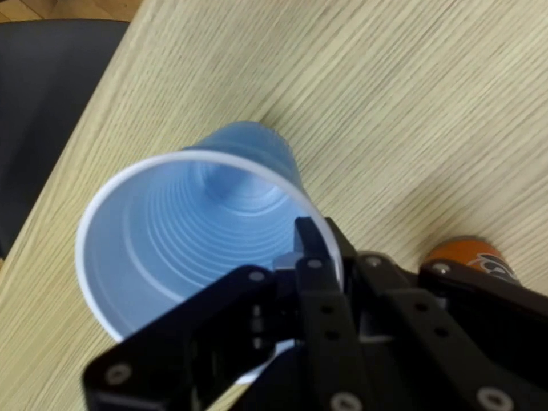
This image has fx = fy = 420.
Say whether point x=237, y=120 is located less than 20 cm from the camera that shot this.
(A) No
(B) Yes
Answer:
A
Given point x=74, y=206 and point x=352, y=100, return the one closer to the camera.
(A) point x=352, y=100
(B) point x=74, y=206
Answer:
A
In this picture, how far from the camera is point x=334, y=338?
(A) 9.1 cm
(B) 13.0 cm
(C) 4.5 cm
(D) 6.4 cm
Answer:
A
Of the two, point x=520, y=149 and point x=21, y=39, which is closest to the camera?
(A) point x=520, y=149
(B) point x=21, y=39
Answer:
A
What's the depth to point x=416, y=23?
(A) 25.4 cm
(B) 52.0 cm
Answer:
A
Between point x=21, y=39 and point x=334, y=338, how far is it?
(A) 93.8 cm
(B) 61.0 cm
Answer:
B
Find the real distance, not the image one, between point x=416, y=23 and point x=74, y=206.
(A) 28.5 cm
(B) 62.0 cm
(C) 13.1 cm
(D) 134.6 cm
Answer:
A
